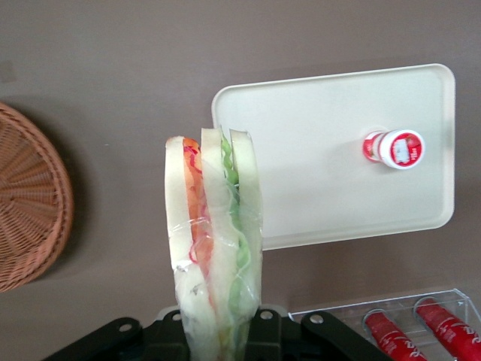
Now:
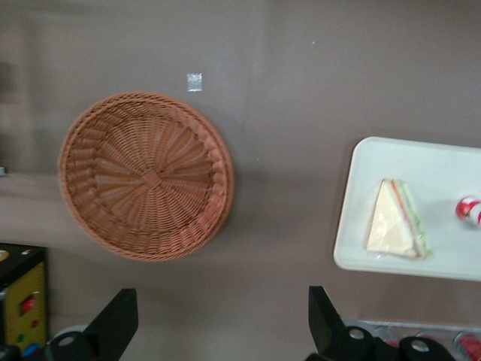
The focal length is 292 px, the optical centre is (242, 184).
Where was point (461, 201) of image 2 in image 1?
[365, 140]
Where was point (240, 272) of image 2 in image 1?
[128, 284]
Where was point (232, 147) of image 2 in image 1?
[72, 138]
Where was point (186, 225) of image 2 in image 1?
[42, 241]
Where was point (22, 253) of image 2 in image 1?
out of view
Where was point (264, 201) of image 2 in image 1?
[130, 192]
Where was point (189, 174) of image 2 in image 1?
[28, 180]
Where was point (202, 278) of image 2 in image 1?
[86, 301]
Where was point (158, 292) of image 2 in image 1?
[39, 330]
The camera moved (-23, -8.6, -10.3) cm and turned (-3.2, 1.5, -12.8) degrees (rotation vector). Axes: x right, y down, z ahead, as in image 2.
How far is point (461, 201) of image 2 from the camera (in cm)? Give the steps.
Same point in image 1: (365, 140)
Lens distortion: small
Without the rotation = (365, 140) rotated by (3.2, -1.5, 12.8) degrees = (365, 151)
Disparity in x = 365 − 461 = -96 px
Pixels from centre = 365 − 242 = 123 px
Depth = (focal length × move right − pixels from centre × move ahead) ÷ disparity = (292 × (-23) − 123 × (-10.3)) ÷ (-96) = (-6716 − (-1266.9)) ÷ (-96) = -5449.1 ÷ (-96) = 56.8 cm
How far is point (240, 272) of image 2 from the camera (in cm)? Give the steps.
Same point in image 1: (128, 284)
Lens distortion: small
Without the rotation = (128, 284) rotated by (3.2, -1.5, 12.8) degrees = (103, 239)
Disparity in x = 103 − 240 = -137 px
Pixels from centre = 103 − 242 = -139 px
Depth = (focal length × move right − pixels from centre × move ahead) ÷ disparity = (292 × (-23) − (-139) × (-10.3)) ÷ (-137) = (-6716 − 1431.7) ÷ (-137) = -8147.7 ÷ (-137) = 59.5 cm
